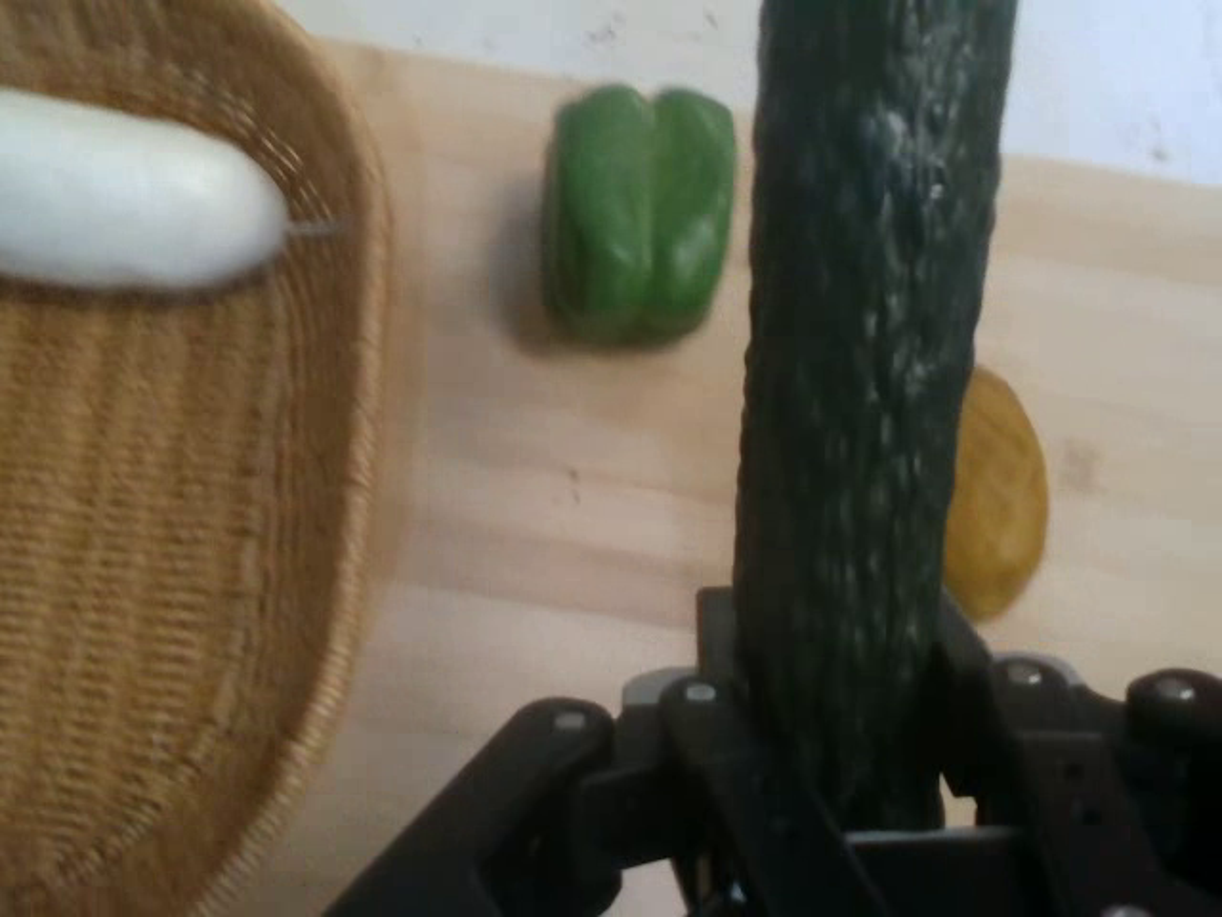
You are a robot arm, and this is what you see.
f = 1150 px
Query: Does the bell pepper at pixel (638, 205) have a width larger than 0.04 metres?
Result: Yep
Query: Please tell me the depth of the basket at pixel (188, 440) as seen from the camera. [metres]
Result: 0.397 metres
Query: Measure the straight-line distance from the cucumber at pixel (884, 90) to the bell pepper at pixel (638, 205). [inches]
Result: 10.0 inches
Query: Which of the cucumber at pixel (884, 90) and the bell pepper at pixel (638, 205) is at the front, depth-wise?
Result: The cucumber
